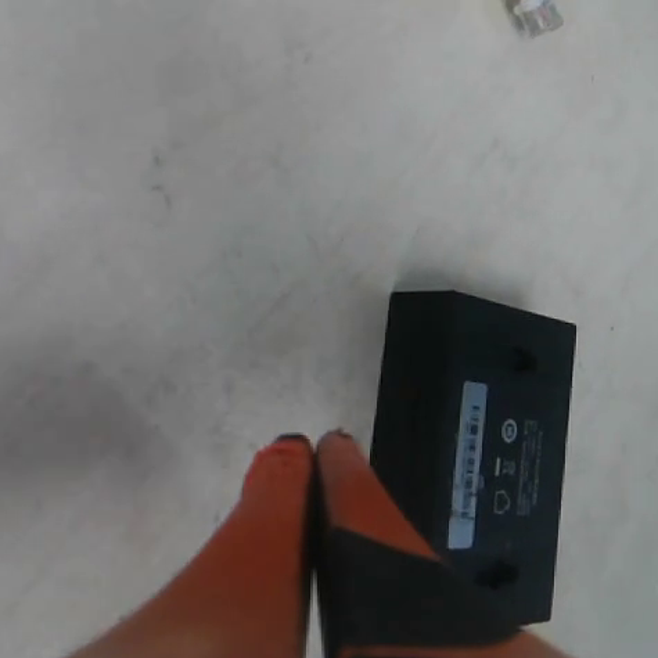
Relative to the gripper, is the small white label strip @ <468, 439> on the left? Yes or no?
no
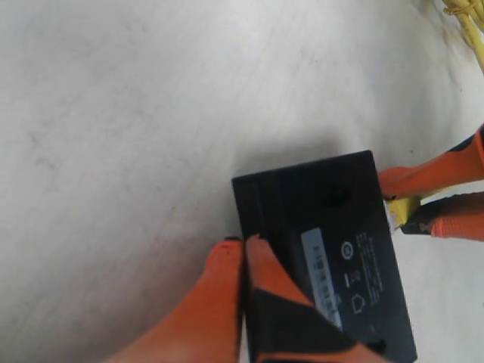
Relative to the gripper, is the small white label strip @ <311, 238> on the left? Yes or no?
no
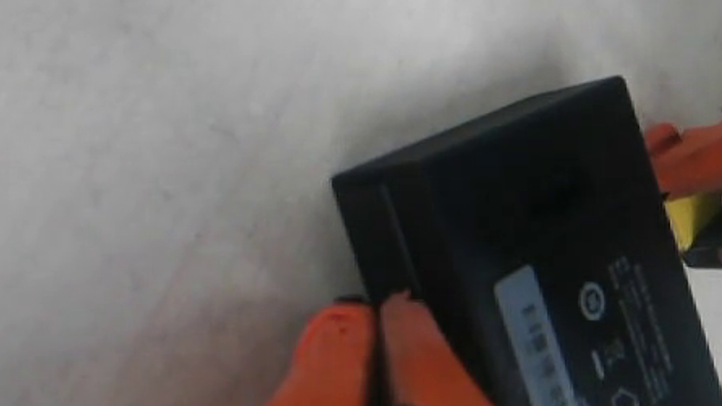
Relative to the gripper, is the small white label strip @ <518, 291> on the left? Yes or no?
no
